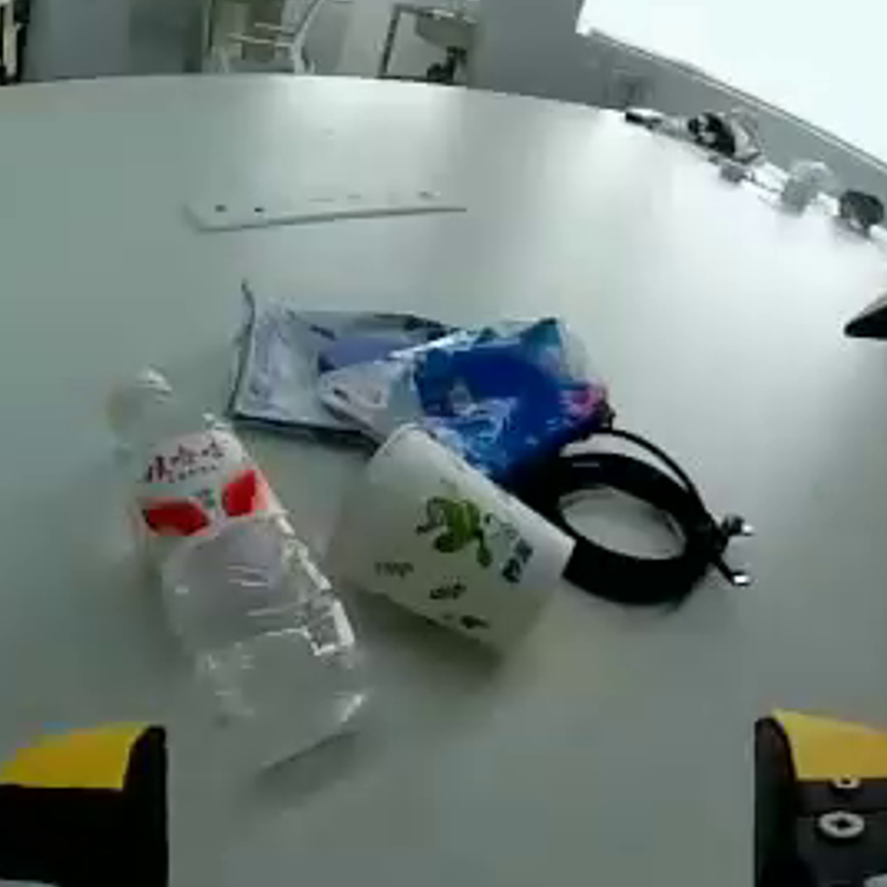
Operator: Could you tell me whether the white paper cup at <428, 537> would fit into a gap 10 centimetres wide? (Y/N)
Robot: Y
